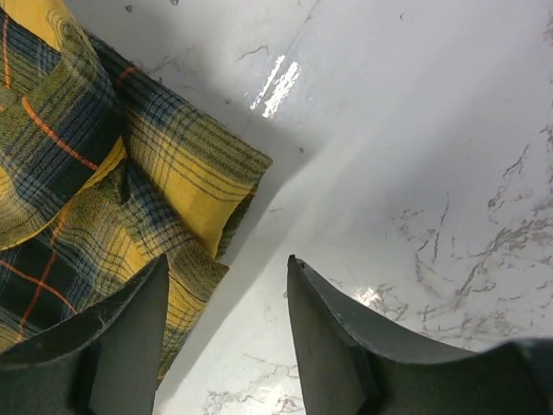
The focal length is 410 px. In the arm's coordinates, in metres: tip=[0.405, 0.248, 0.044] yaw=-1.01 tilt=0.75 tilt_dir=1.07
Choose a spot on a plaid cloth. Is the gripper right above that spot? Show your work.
Plaid cloth: pixel (67, 171)
Going straight down, the gripper lands at: (257, 245)
Offset right in the picture ≈ -0.055 m
Offset up in the picture ≈ 0.035 m
Picture right, in the arm's axes = (cos(yaw), sin(yaw)) = (cos(-1.01), sin(-1.01)) = (0.532, -0.847)
Picture up, in the arm's axes = (-sin(yaw), cos(yaw)) = (0.847, 0.532)
Move = offset right × picture right + offset up × picture up = -0.055 × (0.532, -0.847) + 0.035 × (0.847, 0.532) = (0.000, 0.065) m
Target = tip + move = (0.405, 0.248) + (0.000, 0.065) = (0.405, 0.313) m
Length of the move = √(0.000² + 0.065²) = 0.065 m
Lined up (within 0.02 m)? 0.065 ≥ 0.02, so no
